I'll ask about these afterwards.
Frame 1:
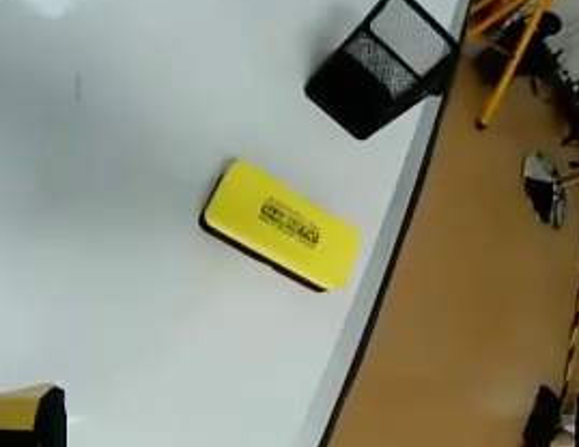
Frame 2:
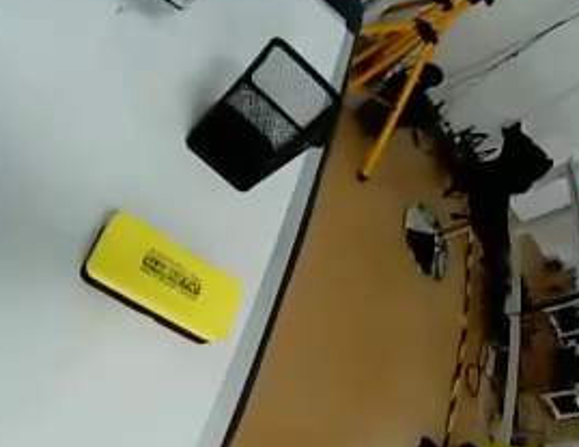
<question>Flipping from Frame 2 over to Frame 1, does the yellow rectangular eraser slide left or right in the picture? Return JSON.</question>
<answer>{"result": "right"}</answer>
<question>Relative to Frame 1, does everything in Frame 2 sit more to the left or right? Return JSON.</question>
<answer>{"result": "left"}</answer>
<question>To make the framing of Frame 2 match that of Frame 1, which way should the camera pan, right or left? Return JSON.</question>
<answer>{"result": "left"}</answer>
